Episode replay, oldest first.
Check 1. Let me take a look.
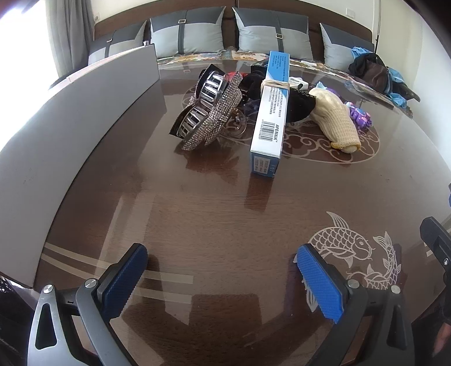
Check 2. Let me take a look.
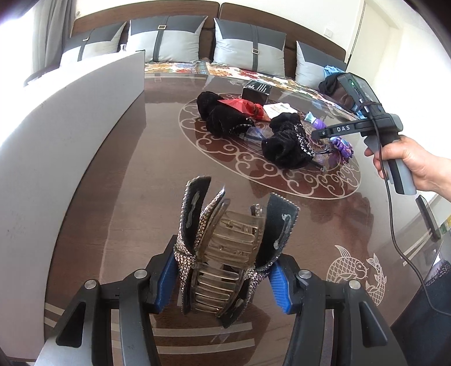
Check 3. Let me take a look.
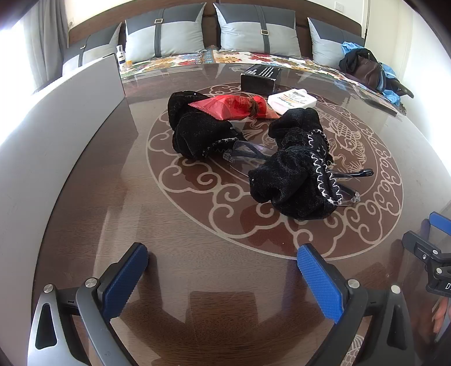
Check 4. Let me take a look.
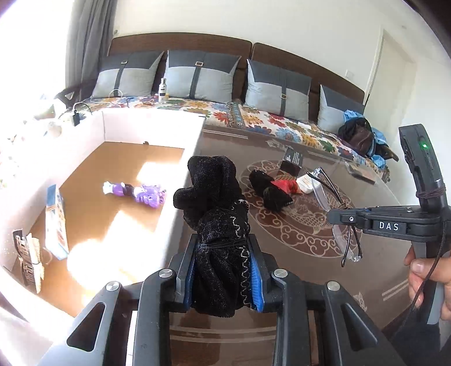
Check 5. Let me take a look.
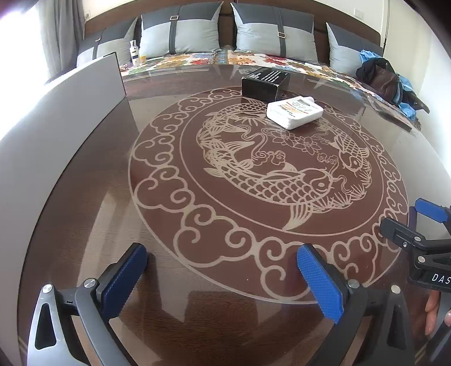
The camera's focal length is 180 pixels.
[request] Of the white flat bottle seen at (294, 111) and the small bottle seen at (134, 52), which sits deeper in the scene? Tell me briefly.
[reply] The small bottle is more distant.
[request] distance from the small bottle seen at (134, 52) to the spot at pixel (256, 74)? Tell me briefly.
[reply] It's about 913 mm.
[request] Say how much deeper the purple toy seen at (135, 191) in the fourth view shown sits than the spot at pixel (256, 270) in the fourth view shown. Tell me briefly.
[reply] My estimate is 212 mm.
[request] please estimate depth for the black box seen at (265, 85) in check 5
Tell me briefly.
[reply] About 230 mm.
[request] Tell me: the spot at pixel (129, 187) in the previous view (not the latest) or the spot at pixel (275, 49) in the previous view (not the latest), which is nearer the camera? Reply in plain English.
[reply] Closer: the spot at pixel (129, 187) in the previous view (not the latest)
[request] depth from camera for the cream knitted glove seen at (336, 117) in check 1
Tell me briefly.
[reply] Roughly 181 mm.
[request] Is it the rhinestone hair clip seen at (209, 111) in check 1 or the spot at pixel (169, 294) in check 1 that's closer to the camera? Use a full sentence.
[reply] The spot at pixel (169, 294) in check 1 is nearer the lens.
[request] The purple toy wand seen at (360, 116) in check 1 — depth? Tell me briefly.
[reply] 228 mm.
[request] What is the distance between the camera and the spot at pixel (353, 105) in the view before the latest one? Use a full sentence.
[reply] The camera is 1304 mm from the spot at pixel (353, 105) in the view before the latest one.
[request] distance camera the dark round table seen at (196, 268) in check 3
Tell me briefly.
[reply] 105 mm from the camera.
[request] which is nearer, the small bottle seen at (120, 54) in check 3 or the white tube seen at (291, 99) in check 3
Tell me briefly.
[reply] The white tube sits closer.
